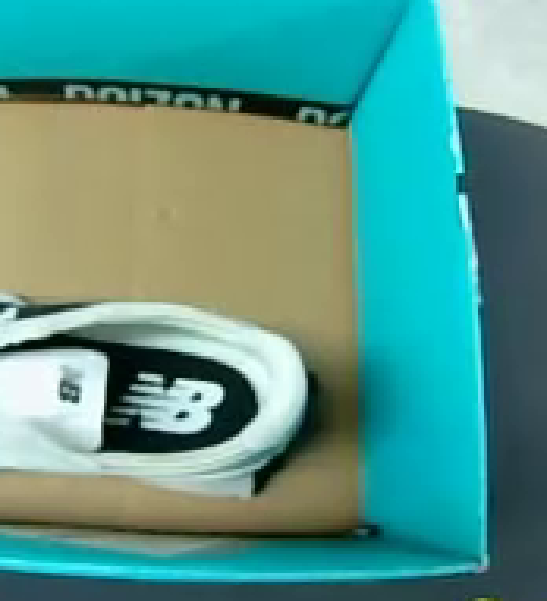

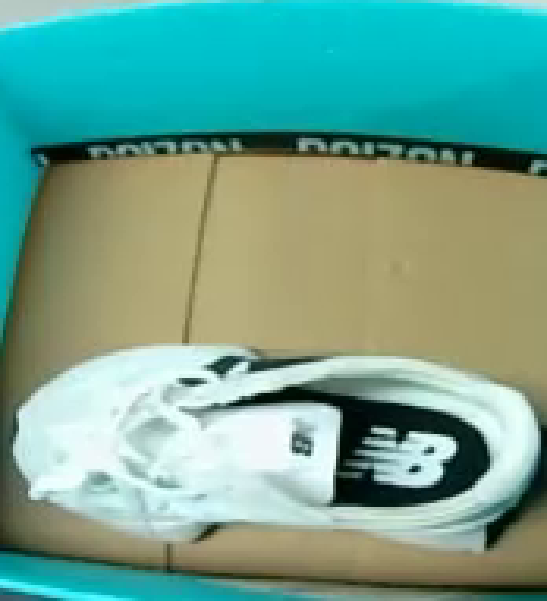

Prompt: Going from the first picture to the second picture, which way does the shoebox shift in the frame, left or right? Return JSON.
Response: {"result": "right"}

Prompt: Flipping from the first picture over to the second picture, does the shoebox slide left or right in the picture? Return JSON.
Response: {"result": "right"}

